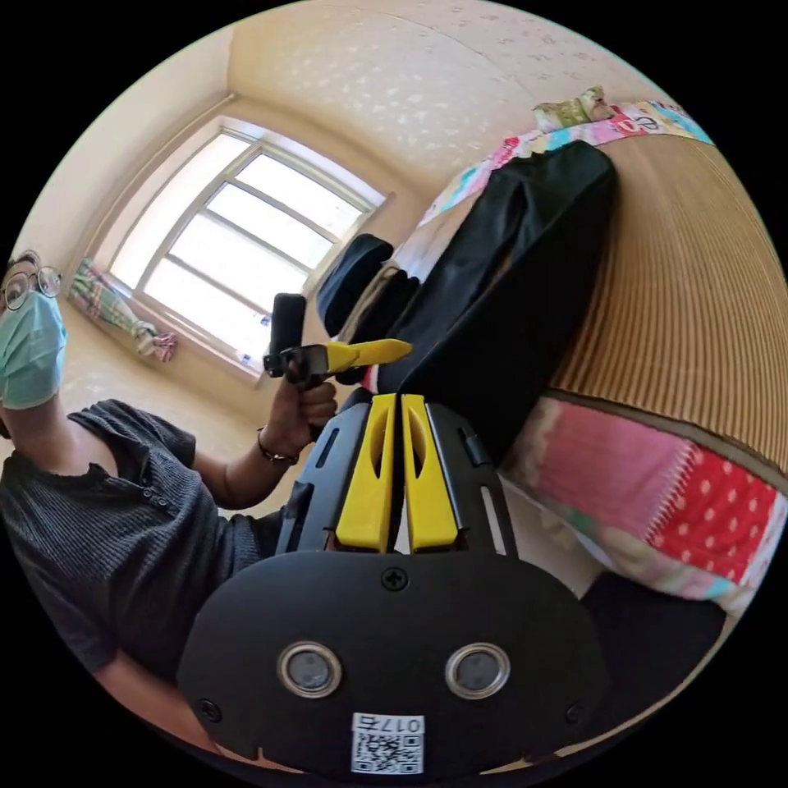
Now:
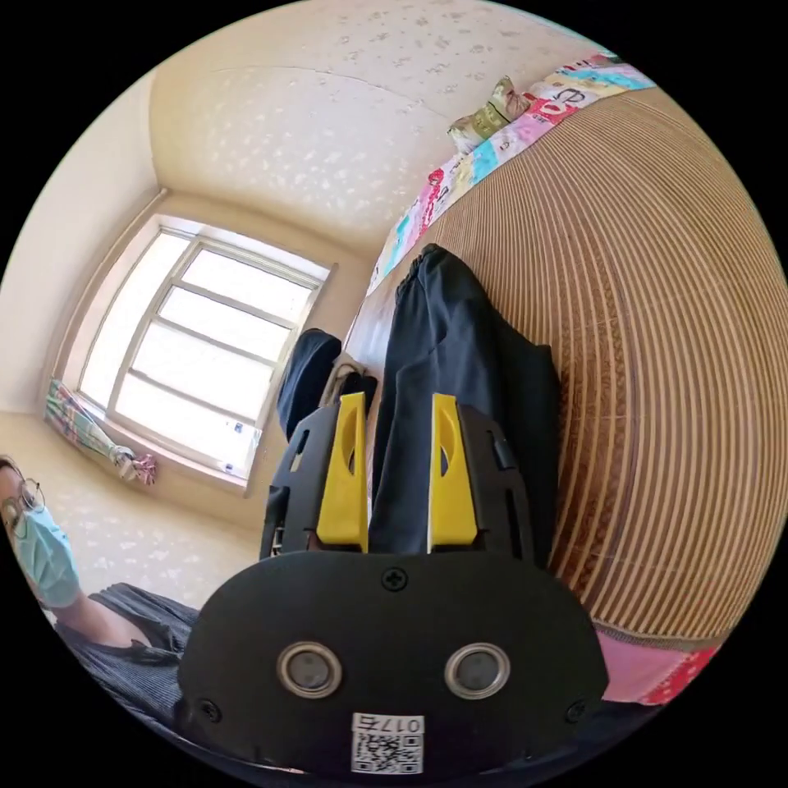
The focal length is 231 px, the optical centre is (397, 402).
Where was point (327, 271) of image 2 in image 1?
[382, 198]
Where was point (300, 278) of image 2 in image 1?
[354, 199]
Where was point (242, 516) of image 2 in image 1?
[249, 406]
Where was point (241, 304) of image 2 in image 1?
[291, 210]
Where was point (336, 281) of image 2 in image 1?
[389, 209]
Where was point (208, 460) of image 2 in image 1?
[227, 348]
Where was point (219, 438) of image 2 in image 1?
[242, 330]
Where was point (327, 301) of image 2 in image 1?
[376, 224]
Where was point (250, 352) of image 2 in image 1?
[291, 256]
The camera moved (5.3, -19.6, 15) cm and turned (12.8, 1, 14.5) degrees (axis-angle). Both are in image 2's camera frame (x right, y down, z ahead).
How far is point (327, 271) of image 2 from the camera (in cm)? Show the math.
Same point in image 1: (382, 198)
Lens distortion: too large to triangulate
Depth by eye ≈ 179.2 cm
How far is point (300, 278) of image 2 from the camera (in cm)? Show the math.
Same point in image 1: (354, 199)
Lens distortion: too large to triangulate
Depth by eye ≈ 187.5 cm
